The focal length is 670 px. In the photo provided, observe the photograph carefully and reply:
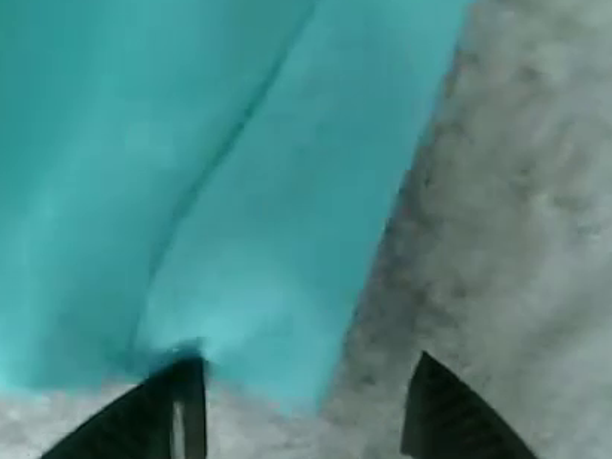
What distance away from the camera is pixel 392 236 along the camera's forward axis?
0.388 ft

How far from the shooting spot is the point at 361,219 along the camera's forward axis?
0.379 ft

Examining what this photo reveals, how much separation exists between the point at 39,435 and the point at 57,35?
78 mm

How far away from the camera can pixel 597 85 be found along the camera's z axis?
111 millimetres

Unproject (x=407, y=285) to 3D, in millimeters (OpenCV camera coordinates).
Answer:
(18, 10, 124)

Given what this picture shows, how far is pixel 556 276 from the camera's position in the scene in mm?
128

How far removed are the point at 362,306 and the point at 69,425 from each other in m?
0.062

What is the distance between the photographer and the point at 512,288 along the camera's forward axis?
12.8cm

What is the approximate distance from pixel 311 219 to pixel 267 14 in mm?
34

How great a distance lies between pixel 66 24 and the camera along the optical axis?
93mm

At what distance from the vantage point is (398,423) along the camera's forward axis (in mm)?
140

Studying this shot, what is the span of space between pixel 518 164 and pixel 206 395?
67 mm

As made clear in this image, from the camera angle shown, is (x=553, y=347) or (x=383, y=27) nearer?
(x=383, y=27)

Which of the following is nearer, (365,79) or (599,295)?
(365,79)

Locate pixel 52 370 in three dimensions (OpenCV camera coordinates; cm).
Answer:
(-4.4, 2.5, 11.3)

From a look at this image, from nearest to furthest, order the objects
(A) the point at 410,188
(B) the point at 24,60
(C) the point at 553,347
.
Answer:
(B) the point at 24,60
(A) the point at 410,188
(C) the point at 553,347

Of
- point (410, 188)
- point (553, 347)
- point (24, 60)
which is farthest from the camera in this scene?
point (553, 347)

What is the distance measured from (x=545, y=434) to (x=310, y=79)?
9.5 cm

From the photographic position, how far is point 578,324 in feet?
0.441

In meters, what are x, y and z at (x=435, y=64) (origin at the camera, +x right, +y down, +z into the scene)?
(0.019, -0.025, 0.105)

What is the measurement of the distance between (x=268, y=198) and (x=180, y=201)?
0.014 meters

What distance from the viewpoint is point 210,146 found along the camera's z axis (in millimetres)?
105
